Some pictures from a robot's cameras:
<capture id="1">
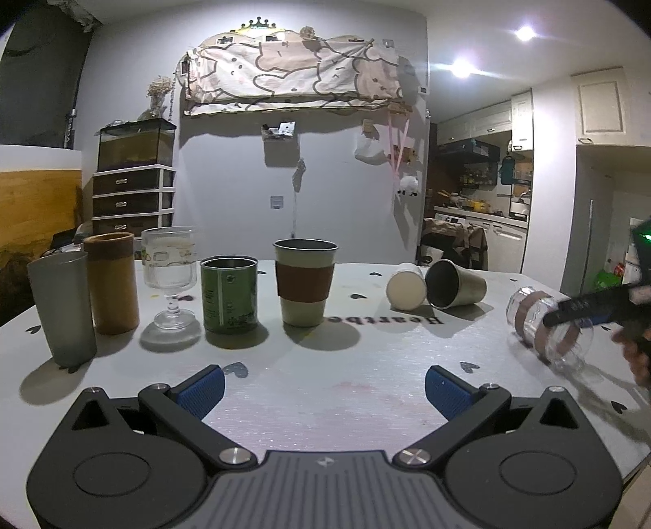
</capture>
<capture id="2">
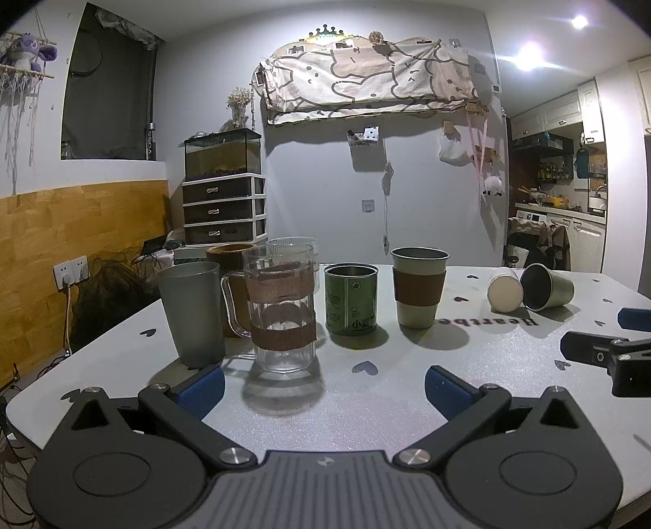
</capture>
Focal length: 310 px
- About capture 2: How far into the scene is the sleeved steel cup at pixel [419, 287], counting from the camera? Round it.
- Somewhere near 16 inches.
